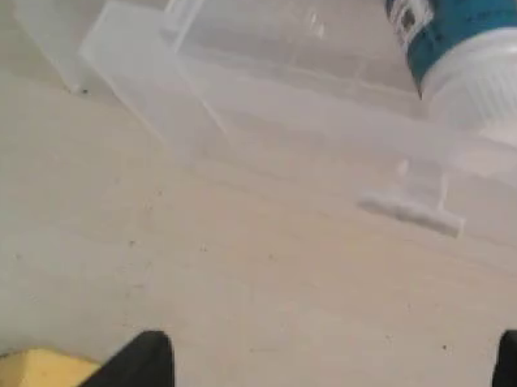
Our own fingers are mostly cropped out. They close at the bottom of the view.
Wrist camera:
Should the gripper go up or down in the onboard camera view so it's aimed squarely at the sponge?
down
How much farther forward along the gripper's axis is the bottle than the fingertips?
15.4 cm
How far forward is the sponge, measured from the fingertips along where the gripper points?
15.5 cm
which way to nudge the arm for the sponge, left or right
left
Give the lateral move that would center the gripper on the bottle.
right by 5.4 cm
